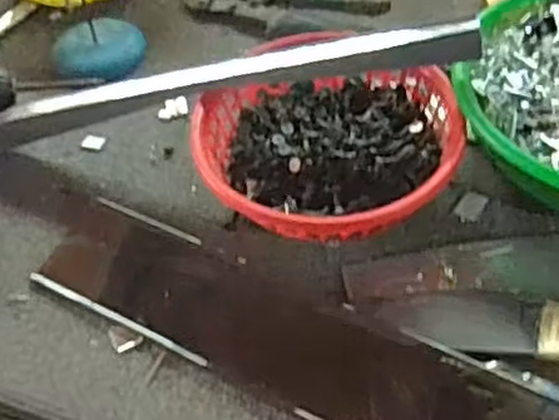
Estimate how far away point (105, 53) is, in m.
0.697
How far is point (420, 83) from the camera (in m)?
0.544
